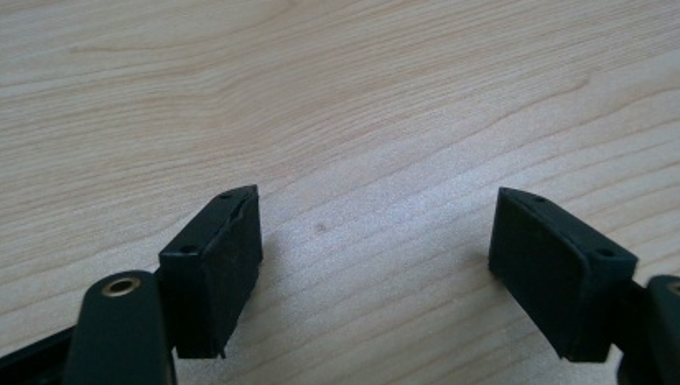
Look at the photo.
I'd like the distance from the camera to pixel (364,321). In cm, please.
9.5

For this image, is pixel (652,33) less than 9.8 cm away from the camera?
no

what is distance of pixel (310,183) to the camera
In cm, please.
11.6

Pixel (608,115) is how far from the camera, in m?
0.131

